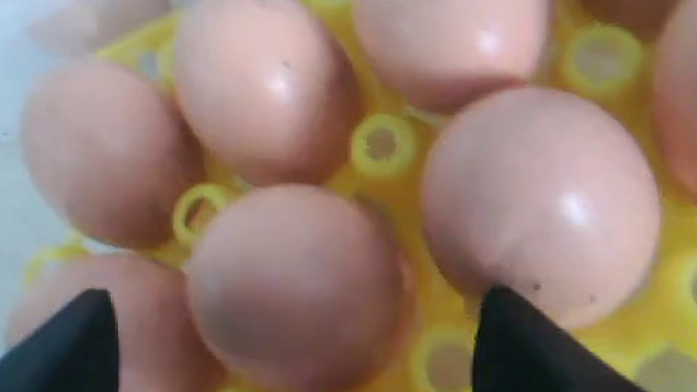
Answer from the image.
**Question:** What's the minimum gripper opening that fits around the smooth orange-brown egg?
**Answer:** 4.2 cm.

